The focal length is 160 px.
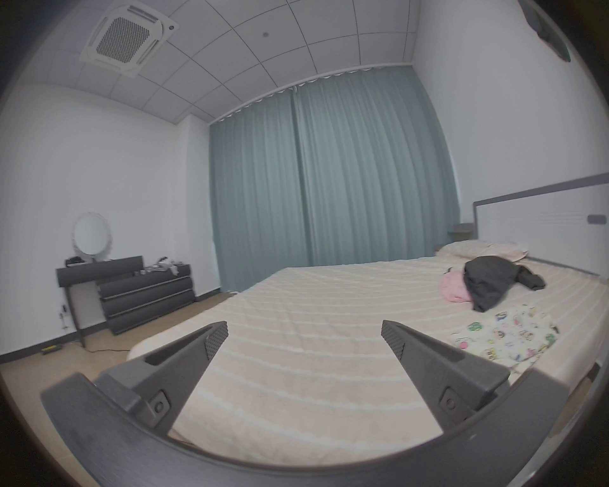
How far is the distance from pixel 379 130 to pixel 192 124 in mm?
2733

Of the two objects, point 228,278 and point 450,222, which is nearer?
point 450,222

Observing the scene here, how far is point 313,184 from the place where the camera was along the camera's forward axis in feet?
6.03

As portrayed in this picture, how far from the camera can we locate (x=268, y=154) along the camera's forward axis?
6.493 feet

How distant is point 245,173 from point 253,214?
0.59m

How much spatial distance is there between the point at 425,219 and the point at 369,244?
69.6 cm

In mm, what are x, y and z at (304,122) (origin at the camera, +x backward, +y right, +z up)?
(-1809, 7, 1555)

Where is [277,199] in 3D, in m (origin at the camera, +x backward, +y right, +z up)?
(-1.980, -0.326, 0.552)

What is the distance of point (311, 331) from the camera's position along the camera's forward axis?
0.52m

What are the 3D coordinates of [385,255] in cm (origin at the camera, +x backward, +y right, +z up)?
(-165.9, 87.9, -12.0)

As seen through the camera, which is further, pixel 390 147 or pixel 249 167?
pixel 249 167

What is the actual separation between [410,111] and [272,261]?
2557mm

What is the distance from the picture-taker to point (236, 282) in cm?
226.9

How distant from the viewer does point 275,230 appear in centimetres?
201.6

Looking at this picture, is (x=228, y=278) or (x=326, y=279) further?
(x=228, y=278)

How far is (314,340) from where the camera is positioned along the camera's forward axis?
1.519ft

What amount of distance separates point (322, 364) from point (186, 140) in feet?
9.89

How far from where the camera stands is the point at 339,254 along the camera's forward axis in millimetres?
1810

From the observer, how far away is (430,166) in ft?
4.75

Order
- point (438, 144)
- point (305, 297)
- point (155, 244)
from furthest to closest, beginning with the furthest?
point (155, 244)
point (438, 144)
point (305, 297)

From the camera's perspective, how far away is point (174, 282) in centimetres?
171.6

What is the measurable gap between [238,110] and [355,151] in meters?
2.02

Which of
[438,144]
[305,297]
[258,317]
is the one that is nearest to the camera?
[258,317]
